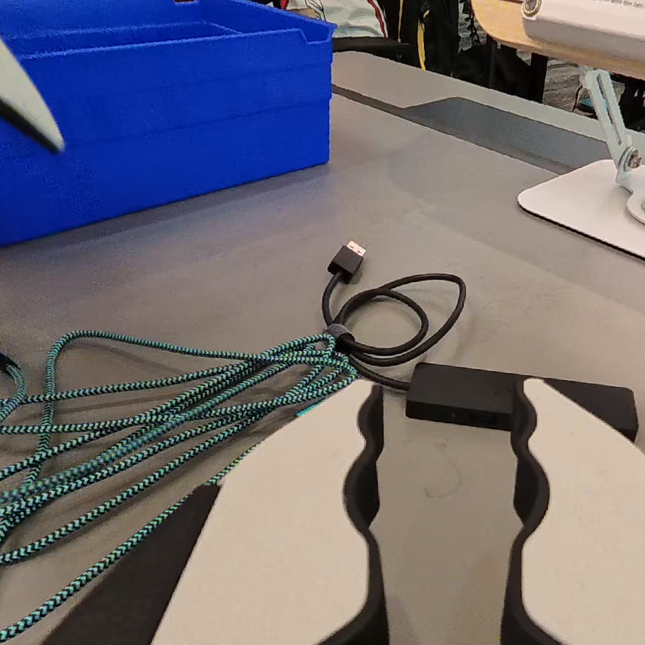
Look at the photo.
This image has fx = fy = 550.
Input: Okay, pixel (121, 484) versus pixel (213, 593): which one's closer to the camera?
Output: Pixel (213, 593).
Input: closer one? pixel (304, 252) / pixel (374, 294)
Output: Pixel (374, 294).
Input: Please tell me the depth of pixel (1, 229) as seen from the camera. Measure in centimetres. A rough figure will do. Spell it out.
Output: Forty-two centimetres.
